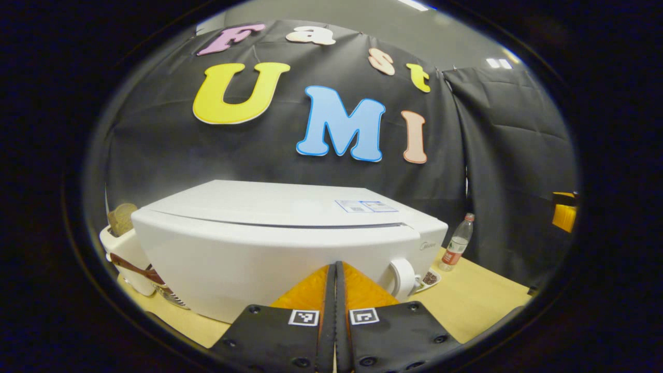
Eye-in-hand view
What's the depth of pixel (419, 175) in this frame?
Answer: About 76.4 centimetres.
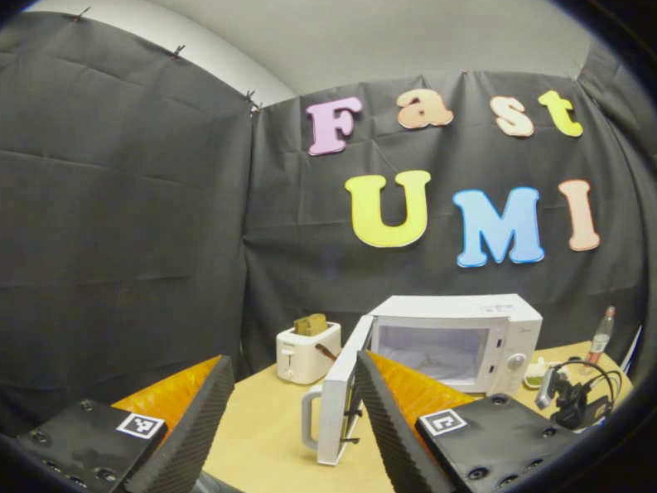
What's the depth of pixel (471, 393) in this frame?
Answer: About 50.7 centimetres.
